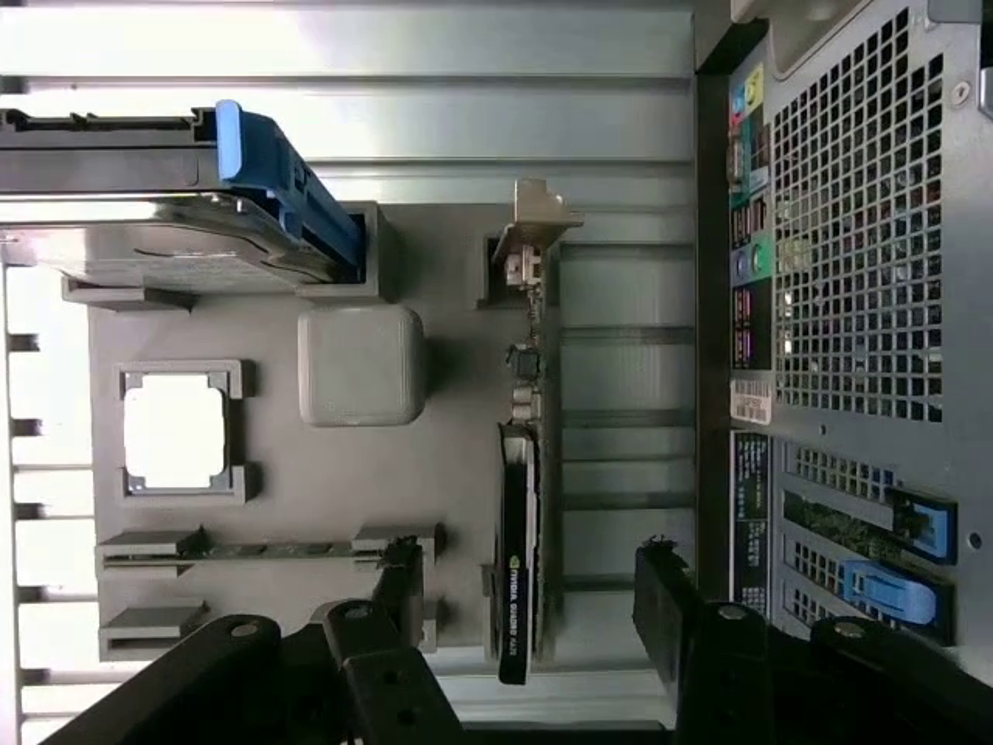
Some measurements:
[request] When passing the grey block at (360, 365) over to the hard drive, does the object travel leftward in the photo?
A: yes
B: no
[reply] A
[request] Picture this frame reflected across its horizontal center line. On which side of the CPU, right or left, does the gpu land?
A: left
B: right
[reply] B
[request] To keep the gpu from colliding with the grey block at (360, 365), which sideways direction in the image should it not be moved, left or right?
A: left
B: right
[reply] A
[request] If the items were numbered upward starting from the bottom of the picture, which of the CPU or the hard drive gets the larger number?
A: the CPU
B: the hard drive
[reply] B
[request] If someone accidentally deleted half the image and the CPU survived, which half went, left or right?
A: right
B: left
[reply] A
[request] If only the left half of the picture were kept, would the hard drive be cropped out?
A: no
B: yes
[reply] A
